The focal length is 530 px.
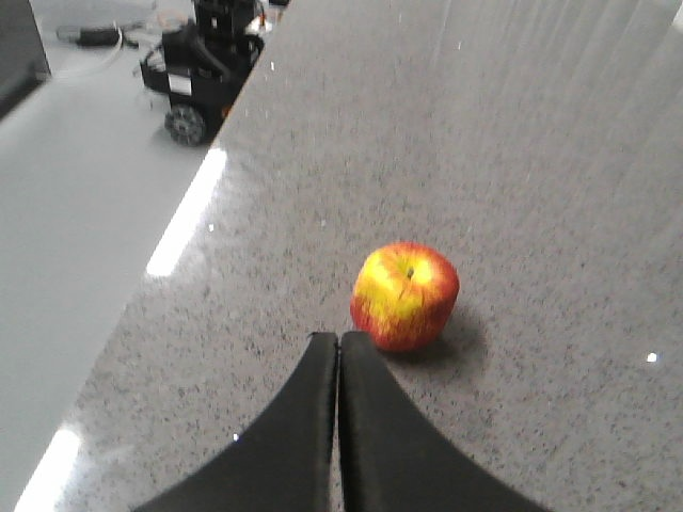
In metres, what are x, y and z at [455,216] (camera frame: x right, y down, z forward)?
(0.109, -0.021, 0.497)

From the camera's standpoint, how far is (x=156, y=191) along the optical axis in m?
1.781

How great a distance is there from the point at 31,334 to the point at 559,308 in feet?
4.382

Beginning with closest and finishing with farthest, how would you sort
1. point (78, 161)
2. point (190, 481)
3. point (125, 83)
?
point (190, 481) < point (78, 161) < point (125, 83)

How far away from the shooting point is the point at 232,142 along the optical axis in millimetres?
552

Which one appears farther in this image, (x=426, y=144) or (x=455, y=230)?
(x=426, y=144)

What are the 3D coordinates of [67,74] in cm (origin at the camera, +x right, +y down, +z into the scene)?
(-117.3, -70.9, 228.4)

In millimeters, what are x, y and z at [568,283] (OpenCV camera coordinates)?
(193, 38, 448)

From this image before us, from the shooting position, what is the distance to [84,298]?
4.712ft

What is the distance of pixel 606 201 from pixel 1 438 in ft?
4.162

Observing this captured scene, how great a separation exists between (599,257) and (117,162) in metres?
1.754

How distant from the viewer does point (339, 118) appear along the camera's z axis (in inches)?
23.79

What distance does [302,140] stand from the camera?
565 mm

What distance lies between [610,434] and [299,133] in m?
0.401

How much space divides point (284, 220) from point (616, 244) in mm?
307

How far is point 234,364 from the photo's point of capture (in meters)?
0.359

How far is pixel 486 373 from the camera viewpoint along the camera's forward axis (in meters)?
0.374

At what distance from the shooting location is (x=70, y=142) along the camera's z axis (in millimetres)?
1935

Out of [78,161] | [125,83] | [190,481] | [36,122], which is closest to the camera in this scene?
[190,481]

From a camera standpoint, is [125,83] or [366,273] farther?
[125,83]

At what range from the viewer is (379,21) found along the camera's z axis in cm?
83.6

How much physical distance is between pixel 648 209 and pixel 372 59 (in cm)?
39.6

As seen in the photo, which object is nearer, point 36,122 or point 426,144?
point 426,144
